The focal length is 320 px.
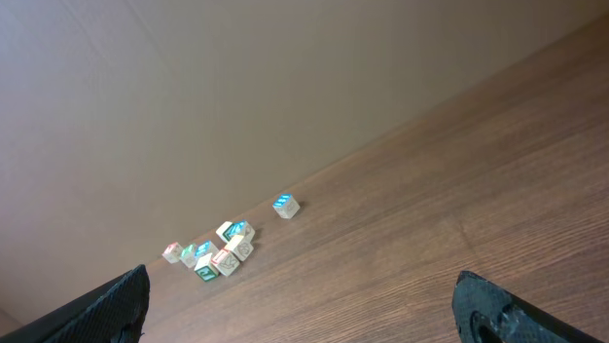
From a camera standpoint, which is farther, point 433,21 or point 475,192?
point 433,21

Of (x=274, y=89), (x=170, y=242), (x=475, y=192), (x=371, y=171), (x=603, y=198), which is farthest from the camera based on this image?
(x=170, y=242)

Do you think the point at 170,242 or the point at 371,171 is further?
the point at 170,242

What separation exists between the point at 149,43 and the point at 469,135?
542 mm

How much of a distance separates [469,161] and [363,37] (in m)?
0.28

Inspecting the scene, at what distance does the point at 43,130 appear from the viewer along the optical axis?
61.5cm

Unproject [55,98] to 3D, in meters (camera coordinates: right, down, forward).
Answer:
(-0.471, -0.138, 0.588)

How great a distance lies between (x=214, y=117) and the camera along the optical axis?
0.60 metres

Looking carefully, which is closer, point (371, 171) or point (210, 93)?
point (371, 171)

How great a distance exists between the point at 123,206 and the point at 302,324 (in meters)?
0.54

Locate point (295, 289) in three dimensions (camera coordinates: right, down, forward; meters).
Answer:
(-0.011, 0.146, 0.390)

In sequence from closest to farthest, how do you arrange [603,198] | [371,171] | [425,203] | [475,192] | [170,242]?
[603,198] < [475,192] < [425,203] < [371,171] < [170,242]

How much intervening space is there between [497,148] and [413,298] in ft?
0.74

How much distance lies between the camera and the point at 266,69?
22.22 inches

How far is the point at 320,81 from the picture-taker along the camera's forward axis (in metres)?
0.57

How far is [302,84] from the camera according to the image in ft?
1.89

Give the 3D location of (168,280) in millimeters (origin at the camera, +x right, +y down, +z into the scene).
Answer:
(-268, 215, 620)

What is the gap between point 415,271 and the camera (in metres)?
0.31

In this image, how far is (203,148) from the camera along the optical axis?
0.63 m

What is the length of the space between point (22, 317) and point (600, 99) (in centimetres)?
130.7

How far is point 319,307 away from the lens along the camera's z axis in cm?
34.5

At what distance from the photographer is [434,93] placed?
0.58 m

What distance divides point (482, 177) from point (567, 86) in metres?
0.19
